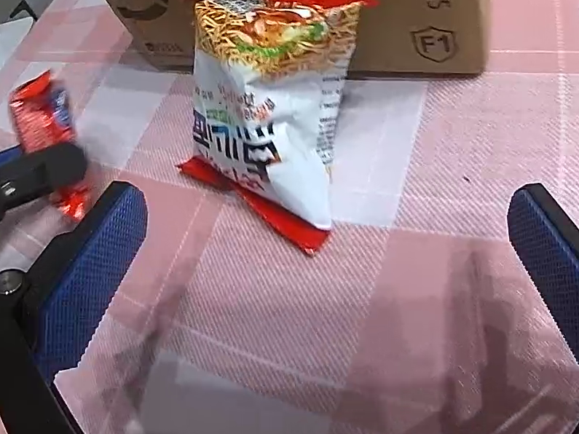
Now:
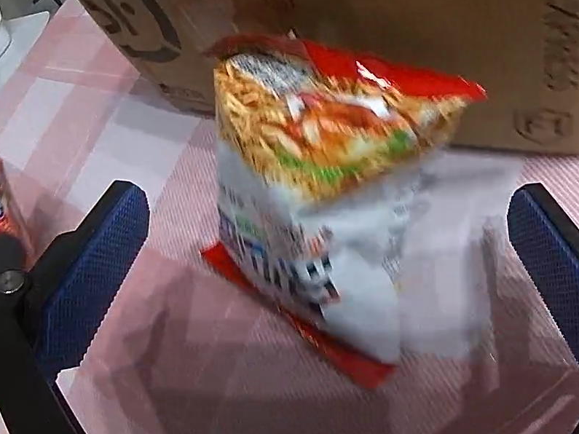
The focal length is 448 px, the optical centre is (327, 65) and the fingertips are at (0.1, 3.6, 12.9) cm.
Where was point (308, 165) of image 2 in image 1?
[256, 48]
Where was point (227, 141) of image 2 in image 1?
[203, 49]
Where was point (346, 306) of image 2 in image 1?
[286, 169]
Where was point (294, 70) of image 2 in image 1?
[251, 2]
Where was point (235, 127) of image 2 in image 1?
[209, 34]
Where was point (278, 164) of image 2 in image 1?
[237, 50]
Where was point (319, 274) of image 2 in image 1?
[265, 137]
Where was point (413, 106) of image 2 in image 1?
[327, 10]
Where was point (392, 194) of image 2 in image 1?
[319, 87]
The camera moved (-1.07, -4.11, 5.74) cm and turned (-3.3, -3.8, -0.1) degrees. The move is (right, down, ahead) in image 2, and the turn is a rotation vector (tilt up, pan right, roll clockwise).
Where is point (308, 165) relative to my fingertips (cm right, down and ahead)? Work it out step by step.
Same point in image 1: (256, 48)
Lens distortion: small
With the camera's turn undone = (256, 48) rotated by (3.3, 3.8, 0.1) degrees = (286, 22)
Parallax in y = 22 - 165 = -143 px
Pixels from centre = 22 - 65 = -43 px
Depth = (focal length · move down - pixels from centre · move ahead) / parallax = (448 · (-4.11) - (-43) · 5.74) / (-143) = (-1841.28 - (-246.82)) / (-143) = -1594.46 / (-143) = 11.2 cm
Right of the camera = (x - centre x) · depth / focal length = (308 - 327) · 11.2 / 448 = -0.5 cm
Down from the camera = (y - centre y) · depth / focal length = (165 - 65) · 11.2 / 448 = 2.5 cm
Offset = (right, down, depth) - fingertips = (-0.5, 2.5, 11.2) - (0.1, 3.6, 12.9) = (-0.6, -1.1, -1.7) cm
Is that point where the fingertips would close? maybe
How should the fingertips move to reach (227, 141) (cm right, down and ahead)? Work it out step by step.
Same point in image 1: (203, 49)
Lens distortion: small
With the camera's turn undone = (203, 49) rotated by (3.3, 3.8, 0.1) degrees = (234, 23)
Parallax in y = 23 - 141 = -118 px
Pixels from centre = 23 - 65 = -42 px
Depth = (focal length · move down - pixels from centre · move ahead) / parallax = (448 · (-4.11) - (-42) · 5.74) / (-118) = (-1841.28 - (-241.08)) / (-118) = -1600.2 / (-118) = 13.6 cm
Right of the camera = (x - centre x) · depth / focal length = (227 - 327) · 13.6 / 448 = -3.0 cm
Down from the camera = (y - centre y) · depth / focal length = (141 - 65) · 13.6 / 448 = 2.3 cm
Offset = (right, down, depth) - fingertips = (-3.0, 2.3, 13.6) - (0.1, 3.6, 12.9) = (-3.1, -1.3, 0.7) cm
Is that point where the fingertips would close? maybe
